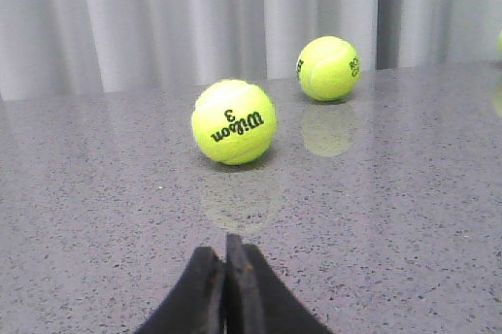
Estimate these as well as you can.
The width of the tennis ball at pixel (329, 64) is 7 centimeters.
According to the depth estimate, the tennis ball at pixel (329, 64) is 49 centimeters from the camera.
